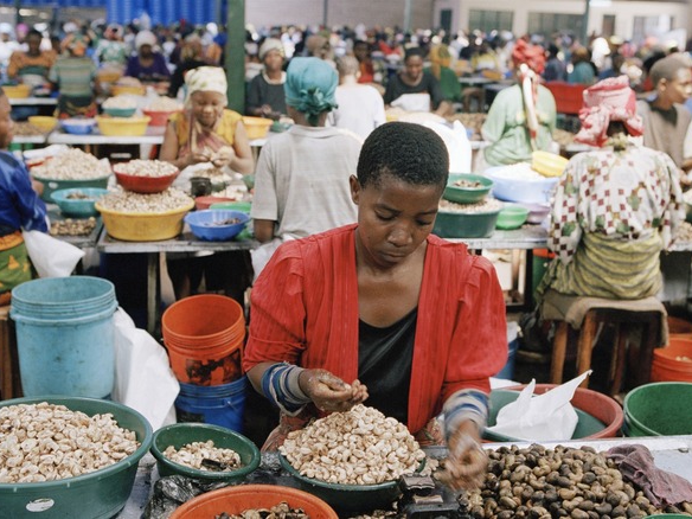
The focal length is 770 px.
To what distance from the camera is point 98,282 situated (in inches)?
153

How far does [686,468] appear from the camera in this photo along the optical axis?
228 centimetres

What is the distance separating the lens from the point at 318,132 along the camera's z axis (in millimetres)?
3998

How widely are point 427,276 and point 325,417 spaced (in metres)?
0.46

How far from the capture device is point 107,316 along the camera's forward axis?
12.0 ft

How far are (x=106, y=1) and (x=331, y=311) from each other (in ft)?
90.5

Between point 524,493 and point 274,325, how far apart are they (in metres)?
0.80

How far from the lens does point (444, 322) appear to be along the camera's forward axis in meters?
2.08

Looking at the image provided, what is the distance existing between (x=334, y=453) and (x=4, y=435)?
801 millimetres

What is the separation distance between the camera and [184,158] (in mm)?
5140

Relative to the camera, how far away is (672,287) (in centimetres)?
544

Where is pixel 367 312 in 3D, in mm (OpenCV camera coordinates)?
(59, 143, 2081)

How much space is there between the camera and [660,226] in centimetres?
439

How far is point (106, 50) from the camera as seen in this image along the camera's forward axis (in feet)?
44.6

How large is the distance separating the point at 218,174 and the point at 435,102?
4566 mm

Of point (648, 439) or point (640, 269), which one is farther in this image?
point (640, 269)

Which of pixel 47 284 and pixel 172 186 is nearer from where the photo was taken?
pixel 47 284

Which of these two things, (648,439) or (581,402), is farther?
(581,402)

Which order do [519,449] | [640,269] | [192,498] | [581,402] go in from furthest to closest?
[640,269] > [581,402] > [519,449] > [192,498]

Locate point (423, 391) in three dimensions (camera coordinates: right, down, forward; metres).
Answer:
(0.22, 0.37, 2.13)

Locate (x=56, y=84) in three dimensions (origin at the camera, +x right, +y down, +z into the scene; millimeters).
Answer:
(-3737, -2254, 9818)

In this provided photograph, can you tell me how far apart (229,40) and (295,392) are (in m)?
6.21

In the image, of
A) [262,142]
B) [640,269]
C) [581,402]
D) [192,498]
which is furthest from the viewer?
[262,142]
